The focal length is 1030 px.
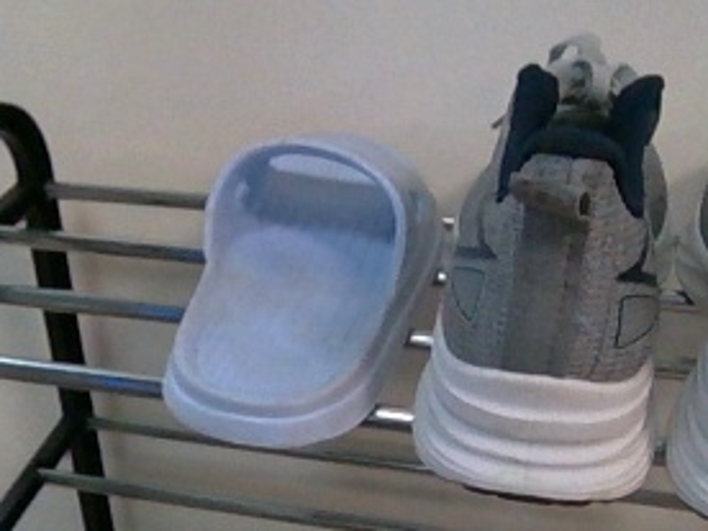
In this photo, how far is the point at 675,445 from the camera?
1.119 feet

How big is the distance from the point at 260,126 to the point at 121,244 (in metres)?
0.100

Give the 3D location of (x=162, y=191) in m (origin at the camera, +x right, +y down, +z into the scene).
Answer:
(-0.107, -0.041, 0.573)

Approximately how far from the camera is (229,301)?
0.424m

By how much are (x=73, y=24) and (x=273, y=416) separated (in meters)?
0.299

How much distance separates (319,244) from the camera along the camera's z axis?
45.8 centimetres

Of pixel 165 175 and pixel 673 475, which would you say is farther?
pixel 165 175

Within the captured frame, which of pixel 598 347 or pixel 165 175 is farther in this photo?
pixel 165 175

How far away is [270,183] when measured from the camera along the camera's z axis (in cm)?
45.8

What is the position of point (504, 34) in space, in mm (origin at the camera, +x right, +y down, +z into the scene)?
(73, -111, 516)

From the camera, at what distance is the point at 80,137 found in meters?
0.594

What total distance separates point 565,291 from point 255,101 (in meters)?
0.296

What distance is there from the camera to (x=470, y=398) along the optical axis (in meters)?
0.330

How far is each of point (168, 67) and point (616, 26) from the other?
0.764 ft

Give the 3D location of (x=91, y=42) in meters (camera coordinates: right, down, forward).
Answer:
(-0.144, -0.121, 0.566)

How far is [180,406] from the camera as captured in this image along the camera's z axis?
0.375 m

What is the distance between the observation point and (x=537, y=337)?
0.312 metres

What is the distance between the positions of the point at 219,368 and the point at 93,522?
374mm

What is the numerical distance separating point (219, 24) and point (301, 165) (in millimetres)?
134

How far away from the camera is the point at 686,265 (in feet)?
1.603
